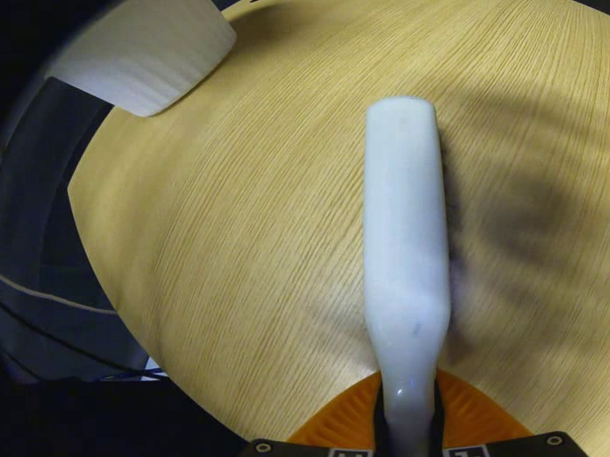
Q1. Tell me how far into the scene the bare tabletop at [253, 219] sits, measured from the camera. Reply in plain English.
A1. The bare tabletop at [253, 219] sits 18.5 cm from the camera.

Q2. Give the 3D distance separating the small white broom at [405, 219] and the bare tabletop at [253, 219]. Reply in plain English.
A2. The distance separating the small white broom at [405, 219] and the bare tabletop at [253, 219] is roughly 11.3 cm.

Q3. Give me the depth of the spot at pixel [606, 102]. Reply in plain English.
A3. The spot at pixel [606, 102] sits 10.1 cm from the camera.

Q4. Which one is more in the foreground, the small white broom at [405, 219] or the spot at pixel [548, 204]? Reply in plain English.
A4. Of the small white broom at [405, 219] and the spot at pixel [548, 204], the lower depth value goes to the small white broom at [405, 219].

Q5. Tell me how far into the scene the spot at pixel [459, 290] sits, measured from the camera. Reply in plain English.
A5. The camera sees the spot at pixel [459, 290] at a depth of 12.9 cm.

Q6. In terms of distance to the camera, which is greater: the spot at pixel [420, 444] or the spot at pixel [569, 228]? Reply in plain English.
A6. In terms of distance to the camera, between the spot at pixel [420, 444] and the spot at pixel [569, 228] the larger belongs to the spot at pixel [569, 228].

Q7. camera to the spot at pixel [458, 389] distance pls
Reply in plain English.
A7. The range from the camera to the spot at pixel [458, 389] is 8.6 cm.

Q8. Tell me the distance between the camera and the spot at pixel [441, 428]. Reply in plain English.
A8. In camera coordinates, the spot at pixel [441, 428] has a depth of 7.0 cm.

